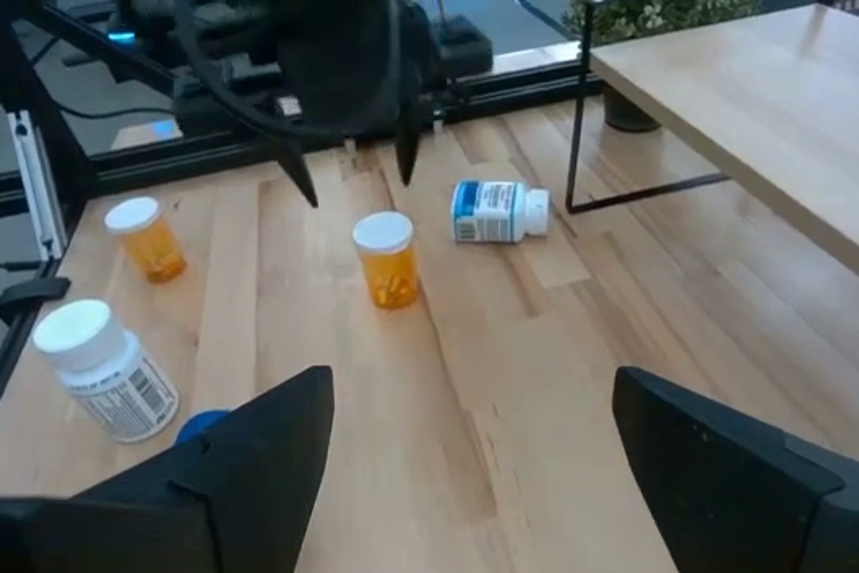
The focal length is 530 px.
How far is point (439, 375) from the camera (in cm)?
37.3
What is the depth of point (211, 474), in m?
0.063
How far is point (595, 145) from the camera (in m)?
0.575
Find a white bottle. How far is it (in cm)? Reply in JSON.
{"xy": [111, 375], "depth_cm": 31.5}
